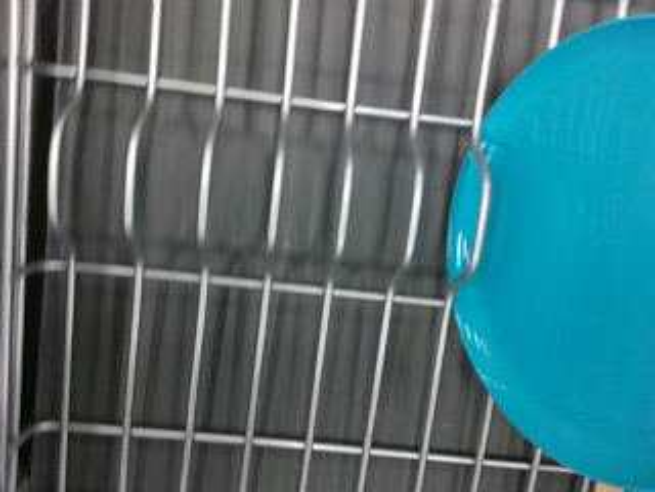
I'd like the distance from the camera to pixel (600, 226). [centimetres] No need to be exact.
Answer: Approx. 27 centimetres
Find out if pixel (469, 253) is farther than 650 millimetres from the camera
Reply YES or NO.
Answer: NO
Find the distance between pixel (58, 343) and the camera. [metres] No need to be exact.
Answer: Approx. 0.32 metres
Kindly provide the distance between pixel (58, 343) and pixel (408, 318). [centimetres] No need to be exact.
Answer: Approx. 18 centimetres
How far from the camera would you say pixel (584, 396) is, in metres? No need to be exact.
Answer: Approx. 0.27 metres
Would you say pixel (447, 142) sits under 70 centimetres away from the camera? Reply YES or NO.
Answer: YES
